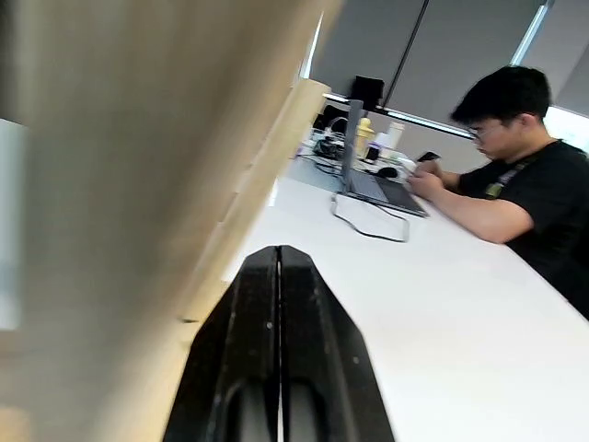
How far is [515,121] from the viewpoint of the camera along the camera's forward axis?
0.814 m

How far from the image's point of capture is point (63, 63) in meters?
0.062

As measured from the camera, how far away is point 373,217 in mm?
679

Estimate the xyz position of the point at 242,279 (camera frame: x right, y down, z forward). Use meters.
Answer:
(-0.012, 0.011, 0.073)

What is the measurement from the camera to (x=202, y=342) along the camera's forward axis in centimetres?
6.2

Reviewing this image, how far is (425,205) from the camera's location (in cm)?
91.5

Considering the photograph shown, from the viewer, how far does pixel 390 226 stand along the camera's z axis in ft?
2.157

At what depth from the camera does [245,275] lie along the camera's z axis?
7.4cm

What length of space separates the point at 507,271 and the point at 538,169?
0.368 metres

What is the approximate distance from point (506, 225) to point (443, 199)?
0.629 ft

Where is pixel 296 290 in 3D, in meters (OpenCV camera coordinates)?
(0.002, 0.013, 0.069)

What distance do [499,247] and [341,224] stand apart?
467 mm

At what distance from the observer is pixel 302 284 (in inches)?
2.77

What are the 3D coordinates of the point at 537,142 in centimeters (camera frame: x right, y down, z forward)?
(74.4, -28.2, 82.8)

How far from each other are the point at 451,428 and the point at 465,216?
680 mm

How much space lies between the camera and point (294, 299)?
66 millimetres

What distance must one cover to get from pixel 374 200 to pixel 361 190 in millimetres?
63
